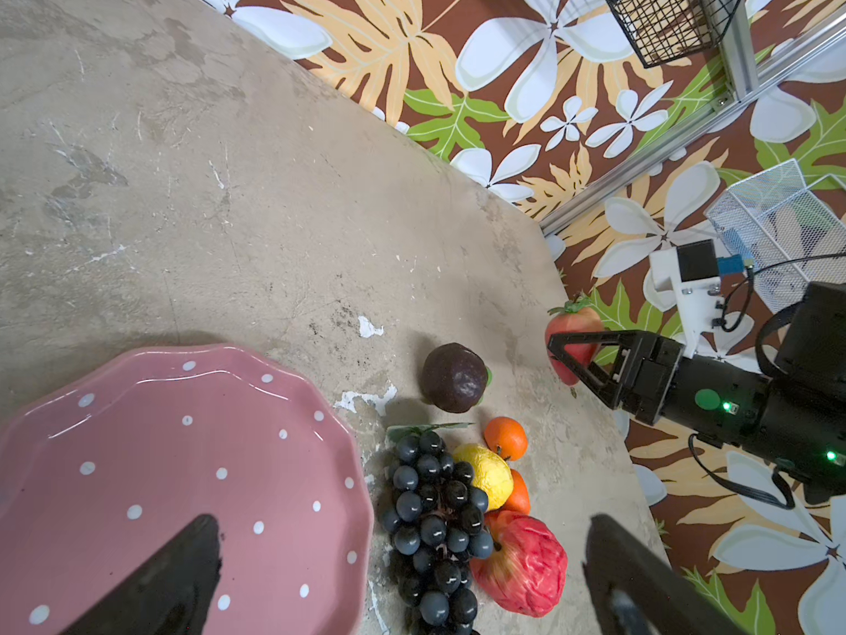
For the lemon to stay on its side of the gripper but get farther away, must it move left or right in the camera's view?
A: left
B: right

B

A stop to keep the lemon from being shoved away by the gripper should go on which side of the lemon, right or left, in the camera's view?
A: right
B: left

A

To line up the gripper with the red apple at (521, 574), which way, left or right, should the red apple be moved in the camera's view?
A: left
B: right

A

